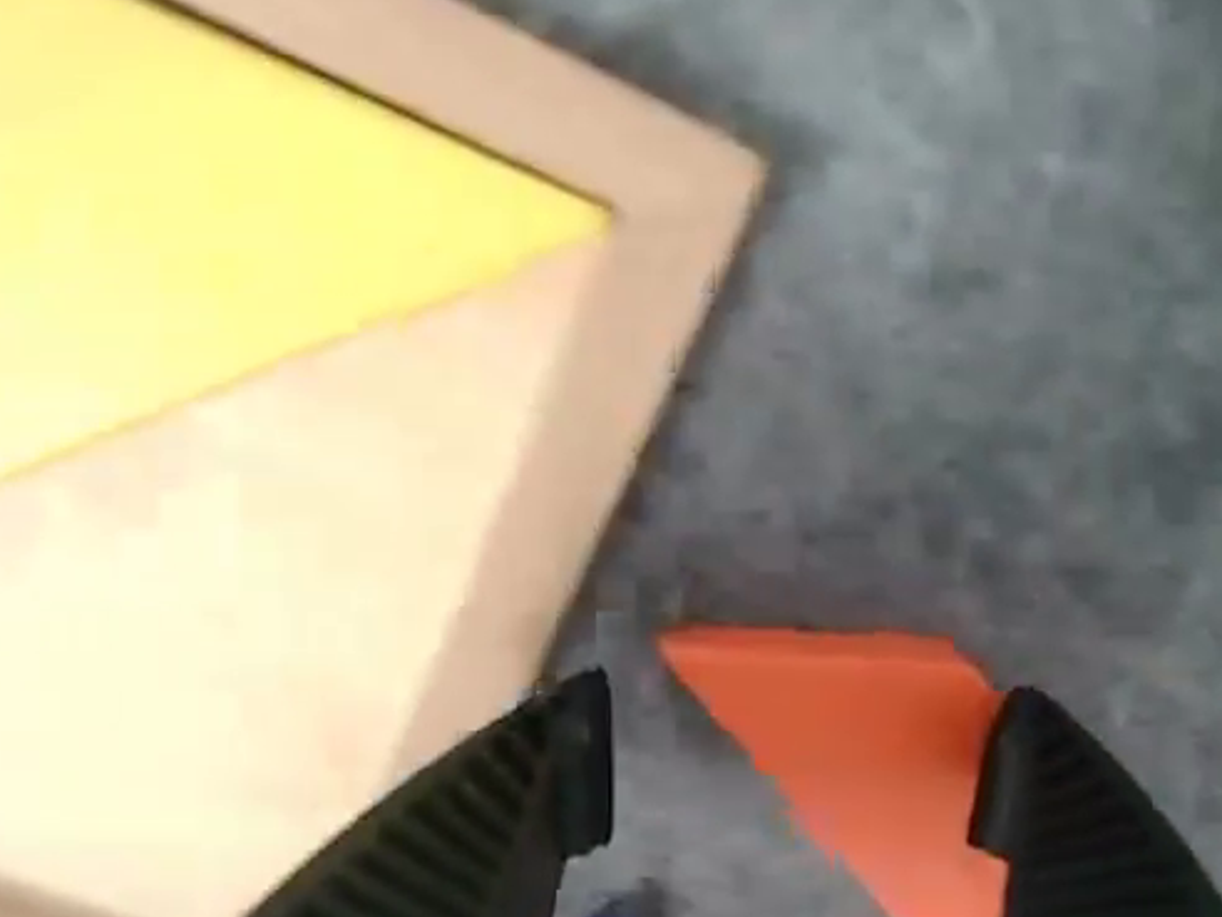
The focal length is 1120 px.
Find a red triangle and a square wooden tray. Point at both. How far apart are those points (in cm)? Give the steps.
Red triangle: at (865, 729), depth: about 12.2 cm
Square wooden tray: at (170, 644), depth: about 12.1 cm
Gap in the image plane: about 7.6 cm
Depth gap = 12.2 - 12.1 = 0.1 cm
Distance = sqrt(gap in the image plane^2 + depth gap^2) = sqrt(7.6^2 + 0.1^2) = 7.6 cm
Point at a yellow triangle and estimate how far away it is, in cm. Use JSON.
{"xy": [137, 209], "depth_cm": 9.8}
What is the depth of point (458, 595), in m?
0.120
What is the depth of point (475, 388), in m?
0.111
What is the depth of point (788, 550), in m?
0.121
